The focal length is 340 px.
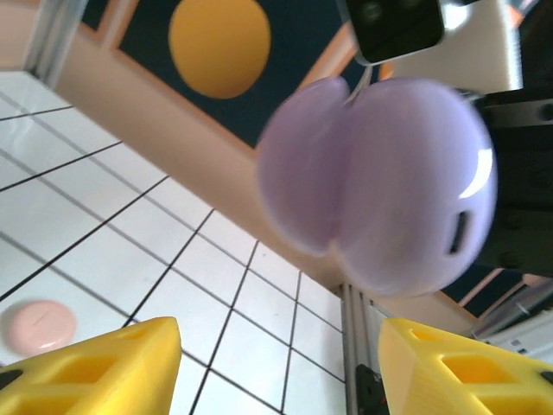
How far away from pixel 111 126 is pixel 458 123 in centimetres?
71.8

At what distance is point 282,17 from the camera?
0.559m

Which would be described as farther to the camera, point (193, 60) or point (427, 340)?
point (193, 60)

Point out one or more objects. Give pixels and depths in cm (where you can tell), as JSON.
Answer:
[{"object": "lilac case", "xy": [389, 181]}, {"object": "pink case", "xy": [39, 324], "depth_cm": 28.3}]

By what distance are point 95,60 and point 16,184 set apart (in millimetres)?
339

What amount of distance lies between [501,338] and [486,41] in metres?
0.366

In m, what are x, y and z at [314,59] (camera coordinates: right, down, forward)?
(0.066, -0.254, 0.576)

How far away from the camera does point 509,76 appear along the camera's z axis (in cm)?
13.5

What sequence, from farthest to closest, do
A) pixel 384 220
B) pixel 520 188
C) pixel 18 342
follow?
pixel 18 342
pixel 520 188
pixel 384 220

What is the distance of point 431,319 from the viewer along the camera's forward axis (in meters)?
0.735

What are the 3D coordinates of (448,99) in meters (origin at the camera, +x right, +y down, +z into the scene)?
(0.032, -0.020, 0.063)

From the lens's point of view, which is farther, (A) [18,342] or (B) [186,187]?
(B) [186,187]

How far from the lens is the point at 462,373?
0.069m

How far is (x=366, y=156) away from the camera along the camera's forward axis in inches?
2.74

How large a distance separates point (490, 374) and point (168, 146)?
671 mm

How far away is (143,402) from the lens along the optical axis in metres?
0.070

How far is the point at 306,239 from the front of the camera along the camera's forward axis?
0.082 m

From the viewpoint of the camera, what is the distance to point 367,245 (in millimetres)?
70
